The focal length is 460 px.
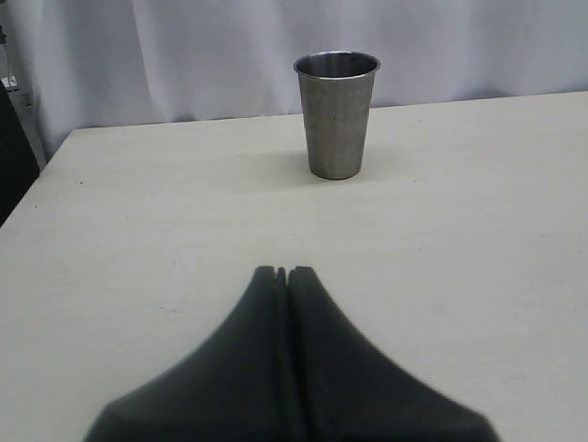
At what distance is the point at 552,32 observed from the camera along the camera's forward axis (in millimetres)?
650

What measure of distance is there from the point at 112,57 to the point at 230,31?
0.158m

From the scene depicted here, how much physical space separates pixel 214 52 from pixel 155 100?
0.109 meters

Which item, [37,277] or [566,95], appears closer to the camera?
[37,277]

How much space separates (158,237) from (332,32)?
36.5 centimetres

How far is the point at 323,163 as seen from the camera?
1.670 feet

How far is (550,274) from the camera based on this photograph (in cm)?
37.7

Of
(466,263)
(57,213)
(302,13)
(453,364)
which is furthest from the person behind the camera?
(302,13)

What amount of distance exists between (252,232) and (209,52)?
295 millimetres

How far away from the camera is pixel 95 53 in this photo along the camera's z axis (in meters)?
0.593

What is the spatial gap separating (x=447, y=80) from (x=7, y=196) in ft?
1.951

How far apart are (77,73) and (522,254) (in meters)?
0.571

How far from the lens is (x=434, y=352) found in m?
0.321

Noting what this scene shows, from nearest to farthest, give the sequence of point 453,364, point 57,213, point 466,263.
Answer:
point 453,364 → point 466,263 → point 57,213

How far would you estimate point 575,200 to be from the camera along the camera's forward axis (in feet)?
1.511

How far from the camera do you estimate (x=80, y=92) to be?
623 mm

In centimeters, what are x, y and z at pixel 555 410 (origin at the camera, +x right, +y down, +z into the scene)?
(15.6, 11.2, 28.3)

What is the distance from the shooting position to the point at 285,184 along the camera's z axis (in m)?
0.511

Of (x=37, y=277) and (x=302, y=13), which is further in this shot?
(x=302, y=13)

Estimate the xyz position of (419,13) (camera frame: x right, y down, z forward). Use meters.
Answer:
(0.168, -0.279, 0.612)

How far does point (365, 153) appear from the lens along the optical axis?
568 mm

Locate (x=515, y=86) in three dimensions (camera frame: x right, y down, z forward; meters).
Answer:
(0.335, -0.203, 0.694)
